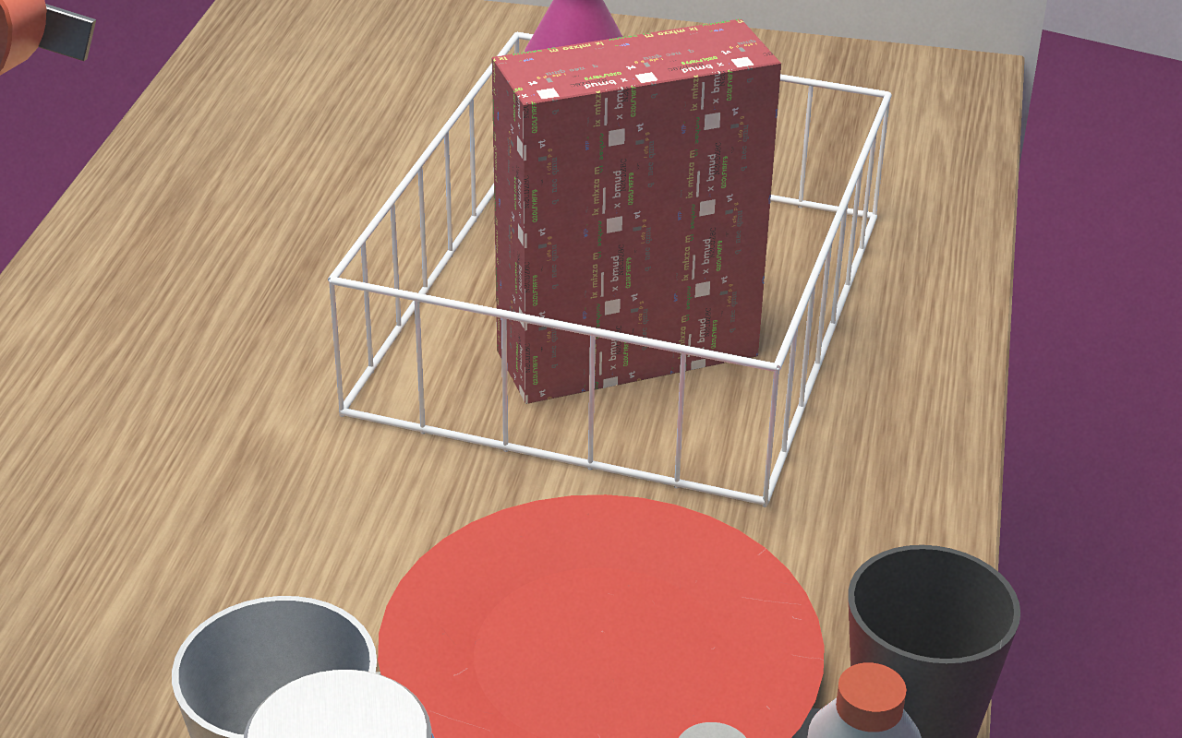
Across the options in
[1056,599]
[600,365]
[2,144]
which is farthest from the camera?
[2,144]

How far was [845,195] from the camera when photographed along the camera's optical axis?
1.23 m

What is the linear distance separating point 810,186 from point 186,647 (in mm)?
677

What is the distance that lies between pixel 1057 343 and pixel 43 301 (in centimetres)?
178.6

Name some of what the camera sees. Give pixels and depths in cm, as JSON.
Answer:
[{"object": "plate", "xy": [602, 625], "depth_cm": 106.2}]

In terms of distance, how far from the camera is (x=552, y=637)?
1055 millimetres

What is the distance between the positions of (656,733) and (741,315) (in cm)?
32.9

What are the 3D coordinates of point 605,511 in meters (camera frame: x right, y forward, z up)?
(0.008, 1.123, -0.080)

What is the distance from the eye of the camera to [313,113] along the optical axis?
4.945ft

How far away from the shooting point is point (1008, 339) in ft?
4.22

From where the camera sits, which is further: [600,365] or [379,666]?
[600,365]

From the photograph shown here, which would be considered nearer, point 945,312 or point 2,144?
point 945,312

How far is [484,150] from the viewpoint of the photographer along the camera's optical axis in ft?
4.81

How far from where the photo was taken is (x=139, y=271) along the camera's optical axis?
1.33 meters

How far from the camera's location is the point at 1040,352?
2.76m

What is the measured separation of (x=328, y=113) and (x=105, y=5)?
221.6cm

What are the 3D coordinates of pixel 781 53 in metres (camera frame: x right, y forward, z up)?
(0.153, 1.595, 0.253)

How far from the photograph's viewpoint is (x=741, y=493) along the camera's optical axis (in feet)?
3.77
